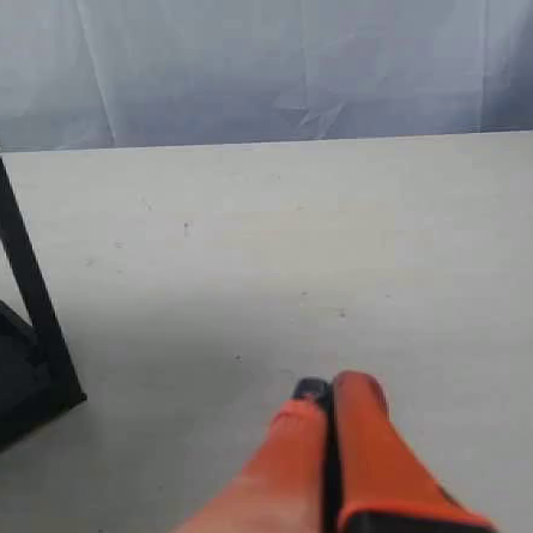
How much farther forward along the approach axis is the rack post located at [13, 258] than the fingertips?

6.4 in

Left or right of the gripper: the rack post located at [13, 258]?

left

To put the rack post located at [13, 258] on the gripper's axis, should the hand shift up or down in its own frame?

down

